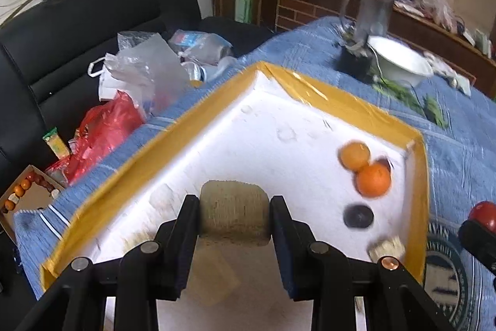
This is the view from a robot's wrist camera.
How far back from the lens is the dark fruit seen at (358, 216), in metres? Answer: That's 0.18 m.
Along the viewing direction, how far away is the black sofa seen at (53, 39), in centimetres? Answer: Somewhere near 58 cm.
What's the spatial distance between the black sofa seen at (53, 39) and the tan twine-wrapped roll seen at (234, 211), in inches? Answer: About 33 in apart.
